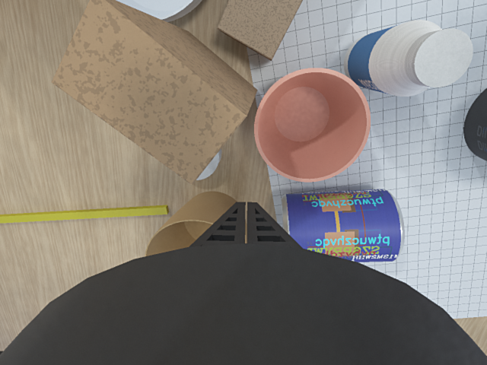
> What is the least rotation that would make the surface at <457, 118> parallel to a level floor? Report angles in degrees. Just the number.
0
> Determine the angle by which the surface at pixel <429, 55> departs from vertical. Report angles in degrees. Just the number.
90
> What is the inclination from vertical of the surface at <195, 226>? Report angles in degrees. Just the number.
90
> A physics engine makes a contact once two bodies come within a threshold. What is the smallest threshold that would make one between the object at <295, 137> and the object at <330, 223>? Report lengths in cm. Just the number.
3
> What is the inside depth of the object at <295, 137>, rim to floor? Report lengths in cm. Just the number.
7
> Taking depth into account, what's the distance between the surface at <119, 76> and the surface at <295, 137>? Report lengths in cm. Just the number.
20
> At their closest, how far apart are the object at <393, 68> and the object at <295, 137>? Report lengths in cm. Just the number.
1
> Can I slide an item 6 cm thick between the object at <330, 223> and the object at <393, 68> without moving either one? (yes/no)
Yes
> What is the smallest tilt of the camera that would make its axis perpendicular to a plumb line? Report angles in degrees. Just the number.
67
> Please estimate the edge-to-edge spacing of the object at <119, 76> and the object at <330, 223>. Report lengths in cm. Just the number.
9
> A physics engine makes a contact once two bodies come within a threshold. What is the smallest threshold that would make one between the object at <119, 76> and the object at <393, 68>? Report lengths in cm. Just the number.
9
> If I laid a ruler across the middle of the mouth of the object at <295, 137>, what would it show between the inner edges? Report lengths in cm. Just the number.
9
